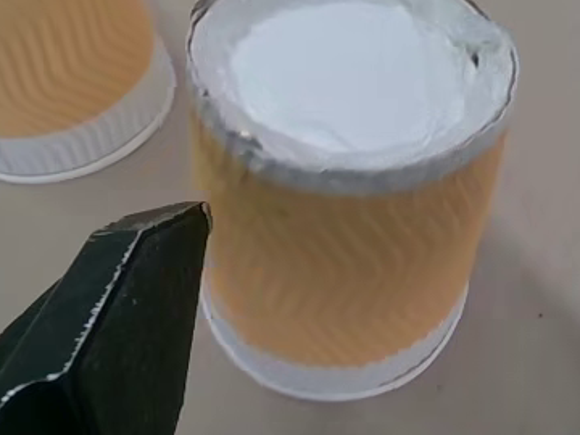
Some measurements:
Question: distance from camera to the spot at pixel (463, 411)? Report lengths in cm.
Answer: 15.4 centimeters from the camera.

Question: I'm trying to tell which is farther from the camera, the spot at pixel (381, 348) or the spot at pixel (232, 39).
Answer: The spot at pixel (381, 348) is deeper.

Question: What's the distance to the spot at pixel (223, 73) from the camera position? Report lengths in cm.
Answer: Roughly 10.8 centimeters from the viewpoint.

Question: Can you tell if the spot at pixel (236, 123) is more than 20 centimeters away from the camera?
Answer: no

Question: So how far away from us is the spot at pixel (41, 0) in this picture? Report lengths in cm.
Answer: It's about 16.0 centimeters away.

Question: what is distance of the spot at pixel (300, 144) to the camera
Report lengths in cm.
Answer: About 10.2 centimeters.

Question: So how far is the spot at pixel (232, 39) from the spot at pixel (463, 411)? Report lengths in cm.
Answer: approx 10.3 centimeters

